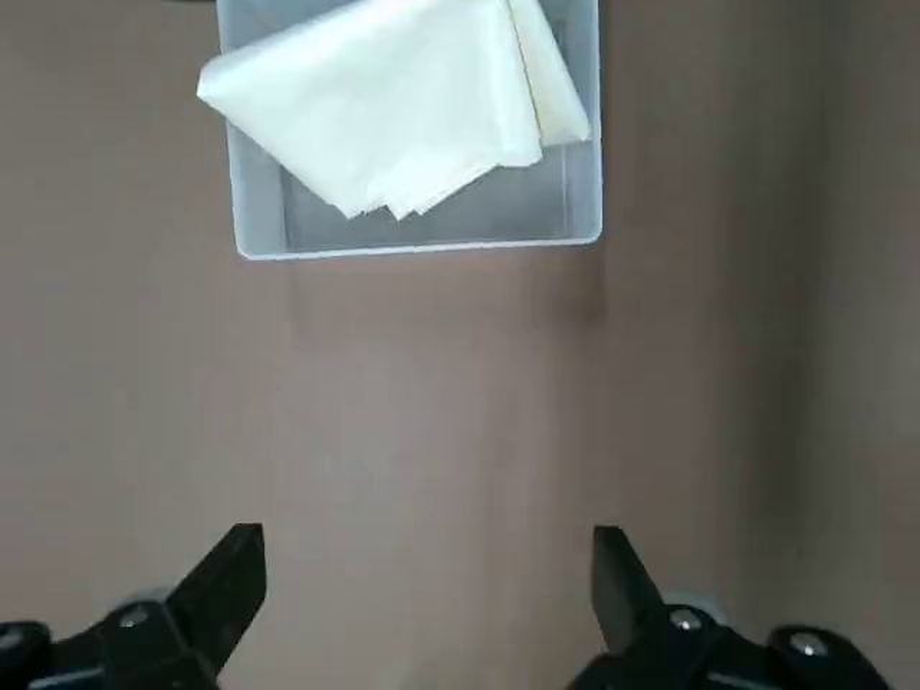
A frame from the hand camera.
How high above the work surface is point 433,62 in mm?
about 181 mm

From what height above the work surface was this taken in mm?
about 590 mm

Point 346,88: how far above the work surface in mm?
about 179 mm

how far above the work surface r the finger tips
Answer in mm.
about 440 mm

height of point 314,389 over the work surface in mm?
about 0 mm

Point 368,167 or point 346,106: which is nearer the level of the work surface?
point 368,167

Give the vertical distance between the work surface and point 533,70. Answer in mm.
about 162 mm

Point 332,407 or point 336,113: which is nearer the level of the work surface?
point 332,407

